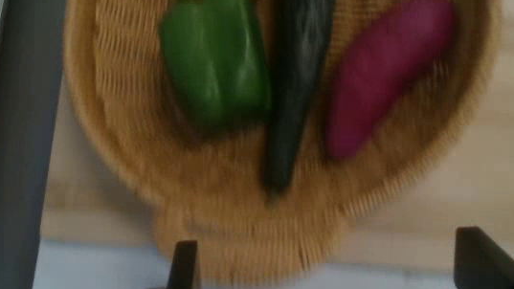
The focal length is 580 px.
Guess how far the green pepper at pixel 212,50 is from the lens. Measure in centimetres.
Close to 36.1 centimetres.
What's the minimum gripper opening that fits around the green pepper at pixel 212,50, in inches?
2.4 inches or so.
